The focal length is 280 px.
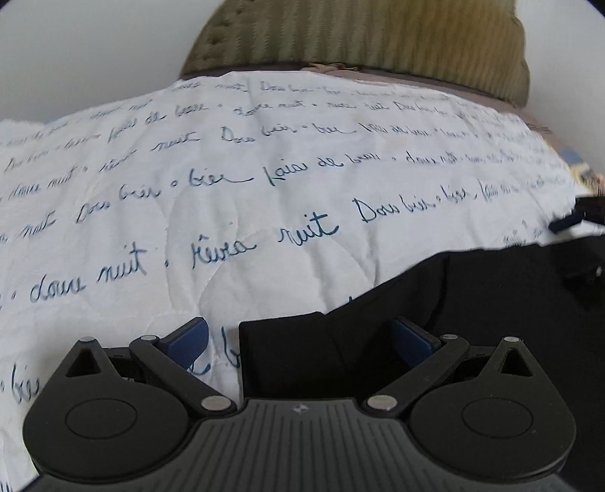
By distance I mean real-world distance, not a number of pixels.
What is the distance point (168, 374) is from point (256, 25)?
31.11 inches

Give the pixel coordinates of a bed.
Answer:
(529,125)

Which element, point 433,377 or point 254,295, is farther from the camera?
point 254,295

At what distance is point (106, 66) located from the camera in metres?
0.48

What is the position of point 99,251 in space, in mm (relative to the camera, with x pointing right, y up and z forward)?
(-129, 1, 149)

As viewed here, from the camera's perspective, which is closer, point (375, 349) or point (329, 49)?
point (375, 349)

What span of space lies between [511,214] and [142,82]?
2.712 ft

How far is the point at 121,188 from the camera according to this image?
187 millimetres

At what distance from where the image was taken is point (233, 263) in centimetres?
16.1

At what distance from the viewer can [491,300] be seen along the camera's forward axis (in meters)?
0.16

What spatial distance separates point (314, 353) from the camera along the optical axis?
0.419ft

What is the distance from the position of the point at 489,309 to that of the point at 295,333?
12.7cm

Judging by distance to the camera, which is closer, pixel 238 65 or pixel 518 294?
pixel 518 294

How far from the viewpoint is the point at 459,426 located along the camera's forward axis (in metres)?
0.05

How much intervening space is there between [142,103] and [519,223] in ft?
1.51

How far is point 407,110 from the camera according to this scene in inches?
14.61

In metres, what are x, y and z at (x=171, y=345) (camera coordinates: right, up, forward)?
(-0.049, -0.036, 0.096)

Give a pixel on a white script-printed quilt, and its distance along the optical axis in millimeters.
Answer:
[264, 197], 199 millimeters

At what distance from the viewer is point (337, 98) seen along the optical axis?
349 mm
